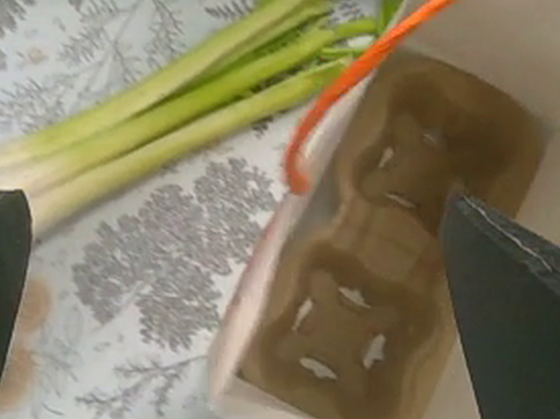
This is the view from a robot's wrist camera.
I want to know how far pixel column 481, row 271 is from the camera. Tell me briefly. 5.1 in, roughly.
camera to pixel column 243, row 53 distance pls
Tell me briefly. About 19.0 in.
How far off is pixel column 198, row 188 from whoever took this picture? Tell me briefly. 19.1 in, roughly.
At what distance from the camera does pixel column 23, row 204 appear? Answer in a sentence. The depth is 5.9 in.
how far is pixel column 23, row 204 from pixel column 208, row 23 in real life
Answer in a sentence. My estimate is 14.5 in.
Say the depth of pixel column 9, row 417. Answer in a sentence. It's 18.0 in away.
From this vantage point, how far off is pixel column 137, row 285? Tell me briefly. About 18.6 in.
